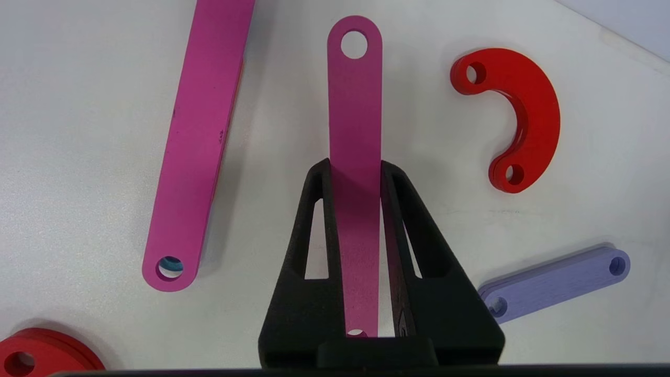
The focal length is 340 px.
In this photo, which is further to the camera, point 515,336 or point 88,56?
point 515,336

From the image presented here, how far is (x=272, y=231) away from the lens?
0.146 meters

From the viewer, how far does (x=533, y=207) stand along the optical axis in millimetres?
171

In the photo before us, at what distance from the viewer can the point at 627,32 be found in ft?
0.578

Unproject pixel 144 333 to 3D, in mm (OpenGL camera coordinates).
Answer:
(-77, -61, -137)

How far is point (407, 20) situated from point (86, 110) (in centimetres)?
14.0

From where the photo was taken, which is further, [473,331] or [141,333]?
[141,333]

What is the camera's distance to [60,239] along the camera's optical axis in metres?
0.130

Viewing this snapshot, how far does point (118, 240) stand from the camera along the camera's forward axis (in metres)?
0.134

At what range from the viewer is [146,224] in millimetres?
136

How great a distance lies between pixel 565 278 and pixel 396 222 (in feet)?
0.421

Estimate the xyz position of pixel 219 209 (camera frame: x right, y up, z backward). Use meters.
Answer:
(-0.047, -0.010, -0.141)

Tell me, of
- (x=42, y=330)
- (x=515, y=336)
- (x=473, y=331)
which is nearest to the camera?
(x=473, y=331)

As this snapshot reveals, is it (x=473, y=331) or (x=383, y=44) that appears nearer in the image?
(x=473, y=331)

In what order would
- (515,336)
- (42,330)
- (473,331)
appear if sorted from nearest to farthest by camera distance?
1. (473,331)
2. (42,330)
3. (515,336)

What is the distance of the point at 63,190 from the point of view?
129 millimetres

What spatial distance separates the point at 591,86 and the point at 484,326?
171 mm

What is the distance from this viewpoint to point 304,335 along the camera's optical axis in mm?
67

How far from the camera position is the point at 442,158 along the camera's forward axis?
0.160 m

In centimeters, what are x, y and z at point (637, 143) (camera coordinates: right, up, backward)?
(16.8, 2.3, -18.3)

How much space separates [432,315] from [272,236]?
89 millimetres

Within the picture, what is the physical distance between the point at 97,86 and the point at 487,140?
17.1 cm

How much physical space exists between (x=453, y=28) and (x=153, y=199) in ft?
0.506
